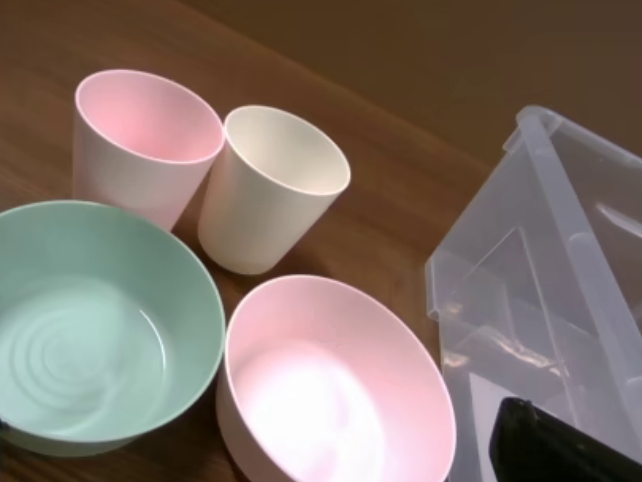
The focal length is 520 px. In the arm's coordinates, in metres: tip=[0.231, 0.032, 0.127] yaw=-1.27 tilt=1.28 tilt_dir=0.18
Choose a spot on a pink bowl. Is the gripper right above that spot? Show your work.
Pink bowl: at (335, 390)
Going straight down, the gripper lands: below the picture
Offset right in the picture: about 0.107 m
Offset up in the picture: about 0.103 m
Picture right, in the arm's axes = (cos(yaw), sin(yaw)) = (cos(-1.27), sin(-1.27)) = (0.296, -0.955)
Picture up, in the arm's axes = (-sin(yaw), cos(yaw)) = (0.955, 0.296)
Move = offset right * picture right + offset up * picture up = 0.107 * (0.296, -0.955) + 0.103 * (0.955, 0.296) = (0.130, -0.072) m
Target = tip + move = (0.231, 0.032) + (0.130, -0.072) = (0.361, -0.040) m
Length of the move = sqrt(0.130^2 + (-0.072)^2) = 0.149 m
Lined up (within 0.02 m)? 0.149 >= 0.02, so no
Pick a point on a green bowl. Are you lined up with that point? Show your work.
Green bowl: at (72, 327)
Going straight down, the gripper lands: below the picture
Offset right in the picture: about -0.037 m
Offset up in the picture: about 0.107 m
Picture right, in the arm's axes = (cos(yaw), sin(yaw)) = (cos(-1.27), sin(-1.27)) = (0.296, -0.955)
Picture up, in the arm's axes = (-sin(yaw), cos(yaw)) = (0.955, 0.296)
Move = offset right * picture right + offset up * picture up = -0.037 * (0.296, -0.955) + 0.107 * (0.955, 0.296) = (0.091, 0.067) m
Target = tip + move = (0.231, 0.032) + (0.091, 0.067) = (0.322, 0.099) m
Length of the move = sqrt(0.091^2 + 0.067^2) = 0.113 m
Lined up (within 0.02 m)? 0.113 >= 0.02, so no
